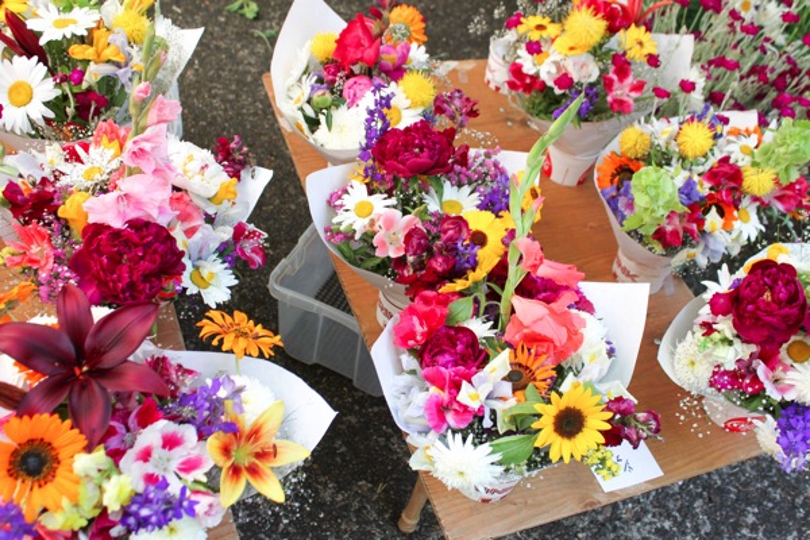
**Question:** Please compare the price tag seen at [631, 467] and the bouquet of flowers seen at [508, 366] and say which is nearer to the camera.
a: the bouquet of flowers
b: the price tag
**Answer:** a

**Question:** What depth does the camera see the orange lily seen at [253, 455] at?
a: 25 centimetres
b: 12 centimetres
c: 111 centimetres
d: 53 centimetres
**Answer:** c

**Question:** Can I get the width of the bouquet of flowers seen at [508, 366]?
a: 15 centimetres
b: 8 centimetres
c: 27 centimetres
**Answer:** c

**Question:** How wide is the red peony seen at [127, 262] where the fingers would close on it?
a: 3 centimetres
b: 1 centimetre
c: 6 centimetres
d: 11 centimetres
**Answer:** d

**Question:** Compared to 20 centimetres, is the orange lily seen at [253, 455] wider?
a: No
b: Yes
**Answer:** a

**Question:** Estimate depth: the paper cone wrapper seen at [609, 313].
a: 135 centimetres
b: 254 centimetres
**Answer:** a

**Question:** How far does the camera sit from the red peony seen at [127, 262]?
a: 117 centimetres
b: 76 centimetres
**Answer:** a

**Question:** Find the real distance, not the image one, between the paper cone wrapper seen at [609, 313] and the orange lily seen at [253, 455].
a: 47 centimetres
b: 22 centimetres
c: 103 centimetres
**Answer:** a

